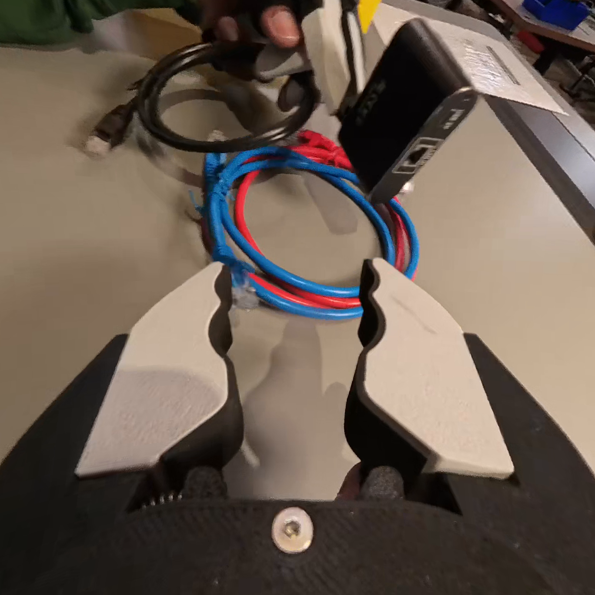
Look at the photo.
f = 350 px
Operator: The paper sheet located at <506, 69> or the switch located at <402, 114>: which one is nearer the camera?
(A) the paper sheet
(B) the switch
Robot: B
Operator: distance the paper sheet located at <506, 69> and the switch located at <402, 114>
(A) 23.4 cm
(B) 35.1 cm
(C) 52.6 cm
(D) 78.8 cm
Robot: C
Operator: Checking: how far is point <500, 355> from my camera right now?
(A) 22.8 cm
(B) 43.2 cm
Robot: A
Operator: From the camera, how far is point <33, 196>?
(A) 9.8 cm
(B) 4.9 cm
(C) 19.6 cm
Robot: C
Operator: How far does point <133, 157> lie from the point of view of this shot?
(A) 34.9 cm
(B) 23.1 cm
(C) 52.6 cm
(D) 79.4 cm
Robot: B
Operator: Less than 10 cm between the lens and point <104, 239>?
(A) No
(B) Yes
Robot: A
